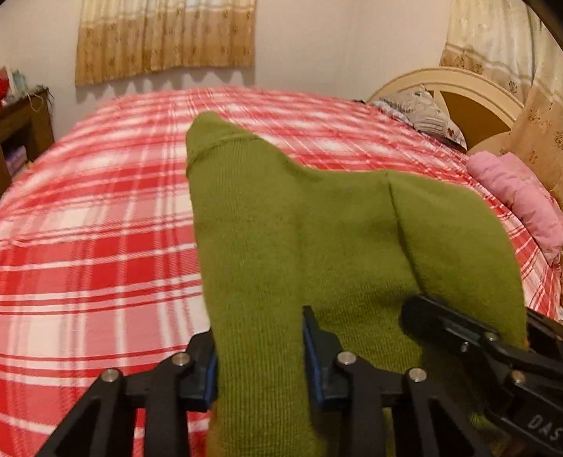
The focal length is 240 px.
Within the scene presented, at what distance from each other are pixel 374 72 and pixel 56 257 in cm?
229.5

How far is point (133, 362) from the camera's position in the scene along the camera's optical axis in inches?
5.09

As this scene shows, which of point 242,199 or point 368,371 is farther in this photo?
point 242,199

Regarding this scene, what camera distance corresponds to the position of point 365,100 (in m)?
1.859

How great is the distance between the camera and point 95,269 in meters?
0.182

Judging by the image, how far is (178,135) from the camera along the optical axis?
1.526ft

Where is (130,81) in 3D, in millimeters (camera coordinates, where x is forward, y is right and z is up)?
(1427, -1194, 1261)

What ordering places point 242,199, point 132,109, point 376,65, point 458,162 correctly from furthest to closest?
point 376,65 > point 458,162 > point 132,109 > point 242,199

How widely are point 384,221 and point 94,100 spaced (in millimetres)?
2307

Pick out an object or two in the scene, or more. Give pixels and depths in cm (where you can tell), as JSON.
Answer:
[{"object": "pink blanket", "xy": [522, 204]}, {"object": "cream headboard", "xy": [467, 86]}, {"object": "red plaid bed", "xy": [73, 259], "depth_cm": 18.1}, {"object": "small green knitted sweater", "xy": [309, 239]}]

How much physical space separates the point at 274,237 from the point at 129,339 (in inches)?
5.46

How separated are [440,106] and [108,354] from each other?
71.68 inches

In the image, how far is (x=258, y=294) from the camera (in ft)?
0.308

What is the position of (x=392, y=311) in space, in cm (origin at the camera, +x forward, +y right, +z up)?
(11.6, 6.2, -4.4)

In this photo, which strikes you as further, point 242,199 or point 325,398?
point 242,199

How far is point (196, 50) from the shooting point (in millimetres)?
1443

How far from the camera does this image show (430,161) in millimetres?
664

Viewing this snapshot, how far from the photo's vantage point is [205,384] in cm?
6.2
